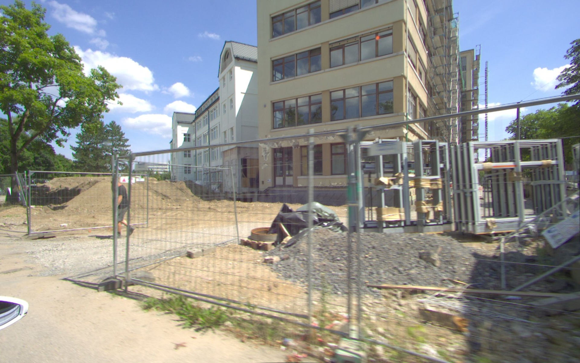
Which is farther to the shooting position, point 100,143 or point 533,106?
point 100,143

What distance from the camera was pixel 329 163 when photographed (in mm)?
24588

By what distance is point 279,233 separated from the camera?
682cm

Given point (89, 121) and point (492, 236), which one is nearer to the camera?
point (492, 236)

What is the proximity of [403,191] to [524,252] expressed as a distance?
104 inches

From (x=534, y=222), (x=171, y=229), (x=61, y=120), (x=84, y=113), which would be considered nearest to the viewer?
(x=534, y=222)

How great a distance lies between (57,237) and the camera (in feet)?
29.2

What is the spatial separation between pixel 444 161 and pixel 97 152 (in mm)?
79957

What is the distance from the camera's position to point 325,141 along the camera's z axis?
24607mm

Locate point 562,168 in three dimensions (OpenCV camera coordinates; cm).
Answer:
(725, -49, 789)

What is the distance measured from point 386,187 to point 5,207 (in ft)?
64.1

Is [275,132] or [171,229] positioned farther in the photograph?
[275,132]

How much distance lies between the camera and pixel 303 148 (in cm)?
2617

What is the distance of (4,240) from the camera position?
860cm

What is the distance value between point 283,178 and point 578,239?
75.7 ft

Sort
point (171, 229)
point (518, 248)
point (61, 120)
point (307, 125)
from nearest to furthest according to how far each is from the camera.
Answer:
point (518, 248) < point (171, 229) < point (61, 120) < point (307, 125)

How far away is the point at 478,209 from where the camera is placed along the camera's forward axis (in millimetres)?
7482

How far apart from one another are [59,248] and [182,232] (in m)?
3.32

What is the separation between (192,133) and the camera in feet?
261

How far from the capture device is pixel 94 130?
679 inches

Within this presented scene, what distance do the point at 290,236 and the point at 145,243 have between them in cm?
442

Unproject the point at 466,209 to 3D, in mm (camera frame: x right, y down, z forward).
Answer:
(4669, 568, 7874)

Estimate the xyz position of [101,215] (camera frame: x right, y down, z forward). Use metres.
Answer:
(-9.47, 1.35, 14.89)
